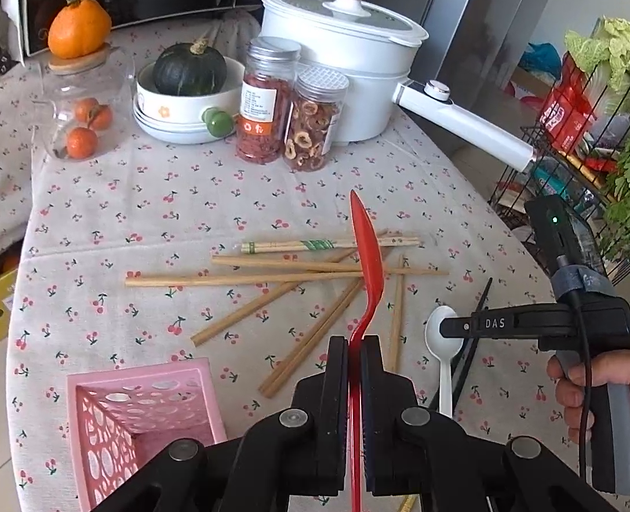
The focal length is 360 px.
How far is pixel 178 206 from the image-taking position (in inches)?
14.20

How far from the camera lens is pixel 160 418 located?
19.3 centimetres

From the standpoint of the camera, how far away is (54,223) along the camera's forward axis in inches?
12.15

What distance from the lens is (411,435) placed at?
6.7 centimetres

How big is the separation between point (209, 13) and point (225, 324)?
23.65 inches

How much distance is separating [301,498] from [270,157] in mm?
375

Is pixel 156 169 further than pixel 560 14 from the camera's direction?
No

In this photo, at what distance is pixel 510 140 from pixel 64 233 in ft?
1.80

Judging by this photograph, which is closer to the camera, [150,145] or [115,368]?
[115,368]

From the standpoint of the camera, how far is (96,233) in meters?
0.32

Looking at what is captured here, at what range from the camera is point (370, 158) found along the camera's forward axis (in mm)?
490

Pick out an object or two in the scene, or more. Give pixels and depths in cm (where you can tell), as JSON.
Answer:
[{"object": "red plastic spoon", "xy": [367, 249]}, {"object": "white pot", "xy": [348, 57], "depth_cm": 37.5}, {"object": "green squash", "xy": [192, 92], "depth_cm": 39.3}, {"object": "pink perforated basket", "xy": [134, 422], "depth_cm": 18.9}]

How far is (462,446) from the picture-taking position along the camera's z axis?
60 mm

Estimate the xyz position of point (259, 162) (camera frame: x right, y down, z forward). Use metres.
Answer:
(-0.071, -0.117, 0.434)

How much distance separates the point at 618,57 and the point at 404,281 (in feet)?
1.38

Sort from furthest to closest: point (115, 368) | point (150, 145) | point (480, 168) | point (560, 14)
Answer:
point (560, 14)
point (480, 168)
point (150, 145)
point (115, 368)

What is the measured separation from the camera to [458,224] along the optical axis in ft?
1.42

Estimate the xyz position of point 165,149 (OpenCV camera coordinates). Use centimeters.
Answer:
(-19.6, -13.6, 41.8)
